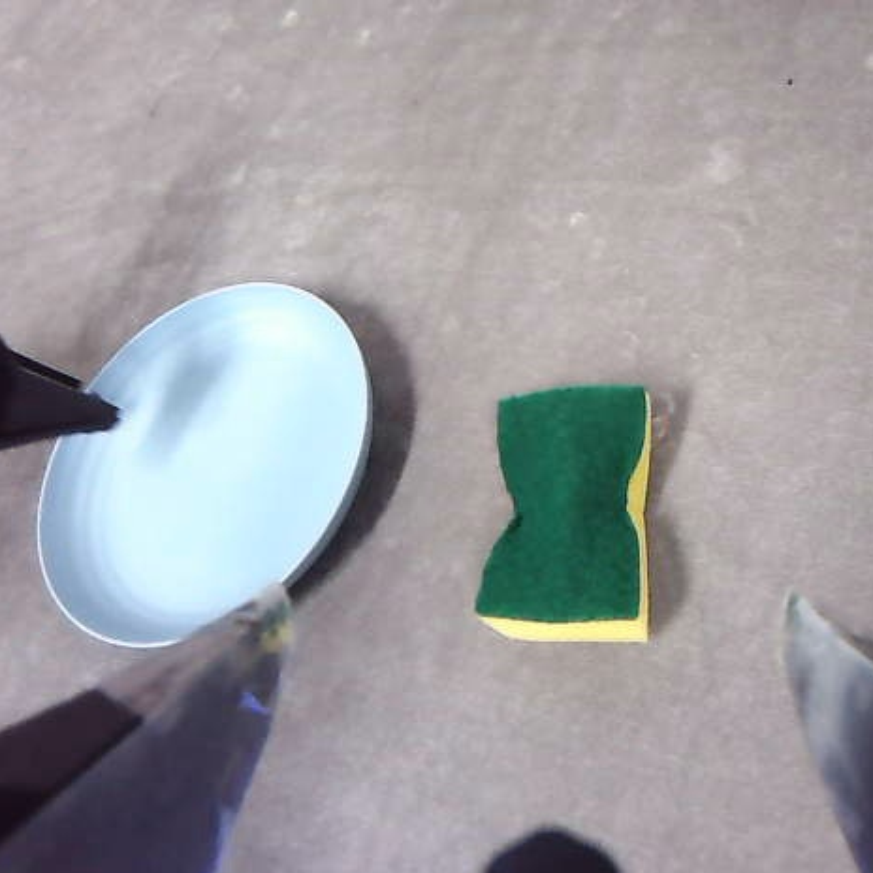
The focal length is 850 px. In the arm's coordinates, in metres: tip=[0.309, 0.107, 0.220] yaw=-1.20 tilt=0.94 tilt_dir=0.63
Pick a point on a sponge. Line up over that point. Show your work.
Sponge: at (567, 569)
Going straight down, the gripper lands at: (721, 799)
Gap right in the image ≈ -0.045 m
Gap up in the image ≈ 0.078 m
Image right, in the arm's axes = (cos(yaw), sin(yaw)) = (cos(-1.20), sin(-1.20)) = (0.362, -0.932)
Image up, in the arm's axes = (-sin(yaw), cos(yaw)) = (0.932, 0.362)
Move = gap right · image right + gap up · image up = -0.045 · (0.362, -0.932) + 0.078 · (0.932, 0.362) = (0.056, 0.070) m
New position = tip + move = (0.309, 0.107) + (0.056, 0.070) = (0.365, 0.177) m
Length of the move = √(0.056² + 0.070²) = 0.090 m
Lined up already (within 0.02 m)? 0.090 ≥ 0.02, so no
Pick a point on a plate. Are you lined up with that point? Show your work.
Plate: at (219, 488)
Going straight down, the gripper lands at: (721, 799)
Gap right in the image ≈ -0.242 m
Gap up in the image ≈ 0.158 m
Image right, in the arm's axes = (cos(yaw), sin(yaw)) = (cos(-1.20), sin(-1.20)) = (0.362, -0.932)
Image up, in the arm's axes = (-sin(yaw), cos(yaw)) = (0.932, 0.362)
Move = gap right · image right + gap up · image up = -0.242 · (0.362, -0.932) + 0.158 · (0.932, 0.362) = (0.060, 0.283) m
New position = tip + move = (0.309, 0.107) + (0.060, 0.283) = (0.369, 0.390) m
Length of the move = √(0.060² + 0.283²) = 0.289 m
Lined up (within 0.02 m)? 0.289 ≥ 0.02, so no
